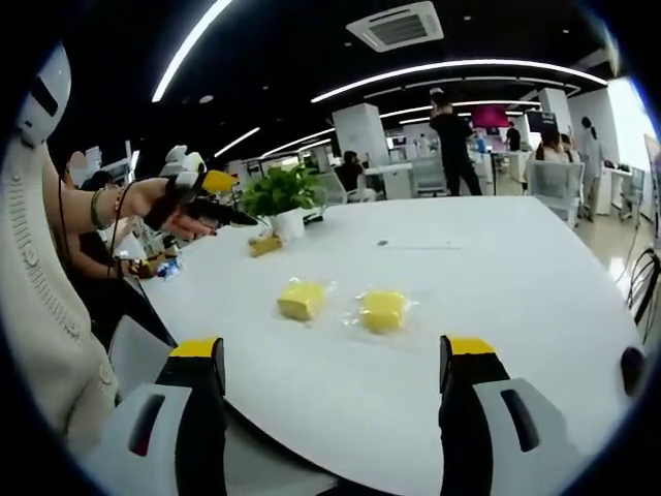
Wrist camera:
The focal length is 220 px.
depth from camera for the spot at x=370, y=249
The spot at x=370, y=249 sits about 0.67 m away.

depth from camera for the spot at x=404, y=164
The spot at x=404, y=164 sits about 3.03 m away.

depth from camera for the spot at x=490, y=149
The spot at x=490, y=149 sits about 2.41 m away.

